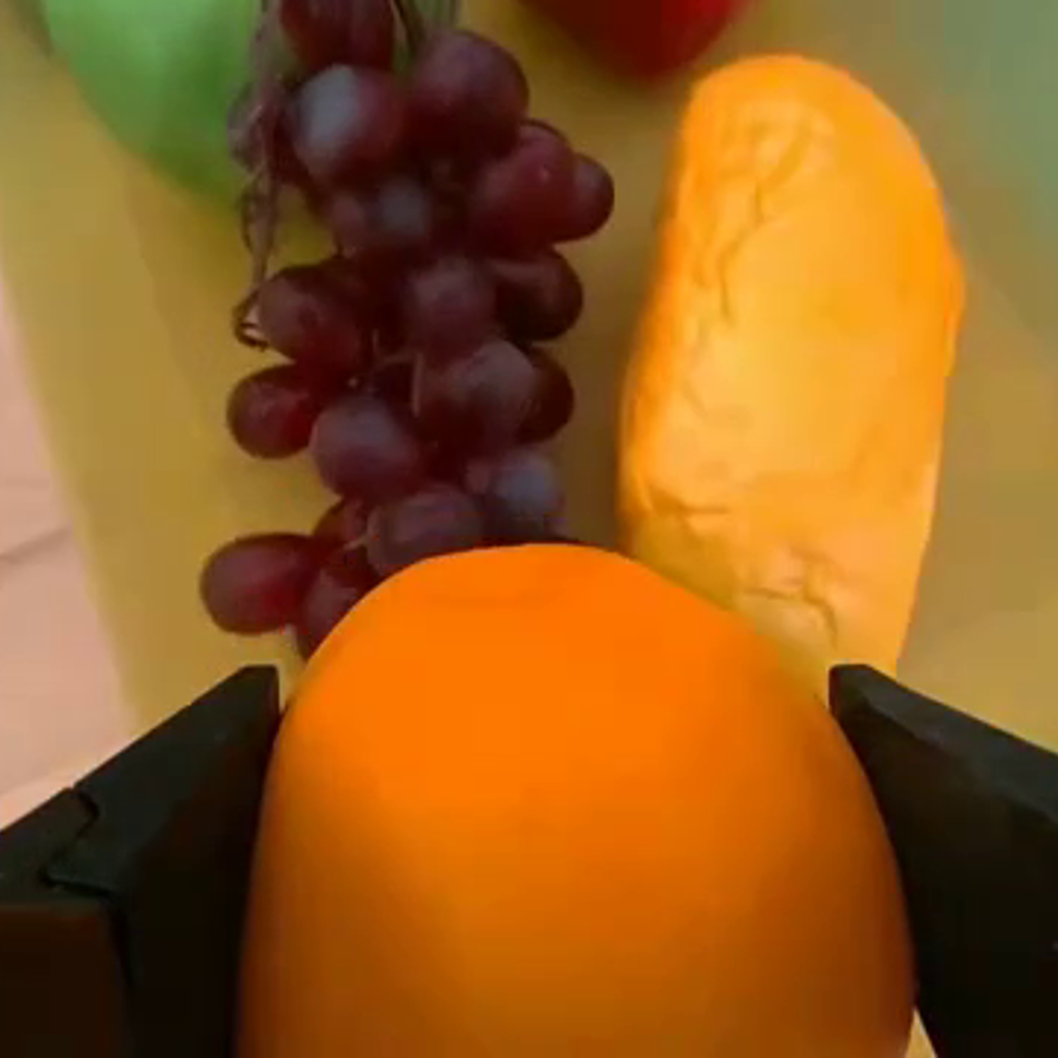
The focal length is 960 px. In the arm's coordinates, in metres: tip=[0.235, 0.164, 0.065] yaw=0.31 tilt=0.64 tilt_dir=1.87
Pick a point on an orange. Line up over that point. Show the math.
Orange: at (580, 809)
Going straight down, the gripper lands at: (568, 705)
Gap right in the image ~ -0.003 m
Gap up in the image ~ -0.012 m
Image right, in the arm's axes = (cos(yaw), sin(yaw)) = (cos(0.31), sin(0.31)) = (0.952, 0.305)
Image up, in the arm's axes = (-sin(yaw), cos(yaw)) = (-0.305, 0.952)
Move = gap right * image right + gap up * image up = -0.003 * (0.952, 0.305) + (-0.012) * (-0.305, 0.952) = (0.001, -0.012) m
New position = tip + move = (0.235, 0.164) + (0.001, -0.012) = (0.236, 0.152) m
Distance to move = sqrt(0.001**2 + (-0.012)**2) = 0.012 m
Lined up before moving (within 0.02 m)? 0.012 < 0.02, so yes
